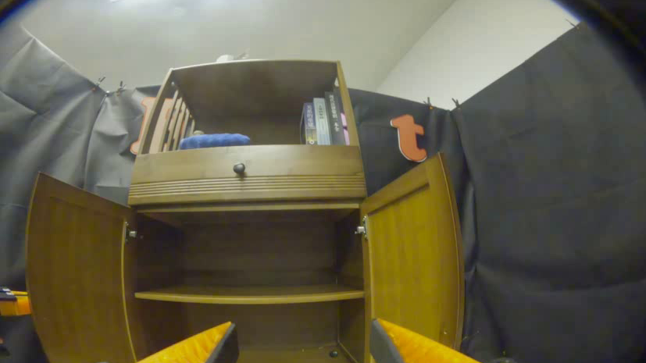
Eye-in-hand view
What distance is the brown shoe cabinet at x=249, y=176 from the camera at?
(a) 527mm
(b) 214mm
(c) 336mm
(a) 527mm
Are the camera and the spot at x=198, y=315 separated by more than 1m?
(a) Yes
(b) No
(b) No
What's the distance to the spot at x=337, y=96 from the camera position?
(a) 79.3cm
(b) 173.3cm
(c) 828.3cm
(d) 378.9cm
(a) 79.3cm
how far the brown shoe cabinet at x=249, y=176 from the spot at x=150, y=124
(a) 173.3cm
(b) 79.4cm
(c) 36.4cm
(c) 36.4cm
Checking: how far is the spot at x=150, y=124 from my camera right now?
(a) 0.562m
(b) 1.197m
(a) 0.562m
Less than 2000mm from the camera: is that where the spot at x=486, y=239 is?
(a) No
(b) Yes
(b) Yes
